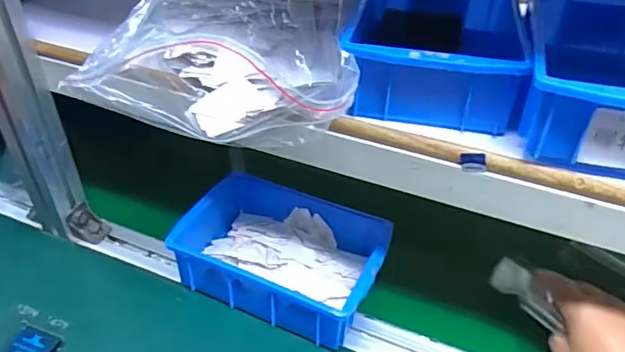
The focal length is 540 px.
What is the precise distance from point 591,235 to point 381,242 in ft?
0.642

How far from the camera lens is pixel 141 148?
70.4 centimetres

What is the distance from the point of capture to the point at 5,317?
532mm

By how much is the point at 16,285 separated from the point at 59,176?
0.122 meters

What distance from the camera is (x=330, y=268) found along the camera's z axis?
0.559m

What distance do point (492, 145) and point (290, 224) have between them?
0.928ft

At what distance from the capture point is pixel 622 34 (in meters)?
0.469

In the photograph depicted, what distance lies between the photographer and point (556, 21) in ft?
1.548

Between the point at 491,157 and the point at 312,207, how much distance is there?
24.7cm

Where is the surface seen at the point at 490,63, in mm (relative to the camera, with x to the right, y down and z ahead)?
(120, -76, 356)

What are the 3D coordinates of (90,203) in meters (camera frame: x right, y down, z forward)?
(-0.264, 0.031, 0.642)

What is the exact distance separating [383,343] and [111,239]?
0.324 metres

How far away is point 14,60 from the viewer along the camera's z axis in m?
0.476

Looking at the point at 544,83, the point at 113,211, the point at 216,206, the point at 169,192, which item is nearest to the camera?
the point at 544,83

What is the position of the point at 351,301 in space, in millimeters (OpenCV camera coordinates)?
(35, 111, 483)

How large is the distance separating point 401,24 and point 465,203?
0.195 m

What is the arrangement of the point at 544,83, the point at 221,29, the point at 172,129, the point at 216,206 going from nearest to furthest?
the point at 544,83 < the point at 172,129 < the point at 221,29 < the point at 216,206

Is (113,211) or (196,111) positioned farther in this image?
(113,211)

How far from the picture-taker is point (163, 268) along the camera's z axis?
59.6cm

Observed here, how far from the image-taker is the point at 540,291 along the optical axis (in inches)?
20.67

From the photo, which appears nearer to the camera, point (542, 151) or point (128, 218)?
point (542, 151)

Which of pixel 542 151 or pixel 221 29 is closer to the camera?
pixel 542 151

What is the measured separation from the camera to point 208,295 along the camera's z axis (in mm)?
552
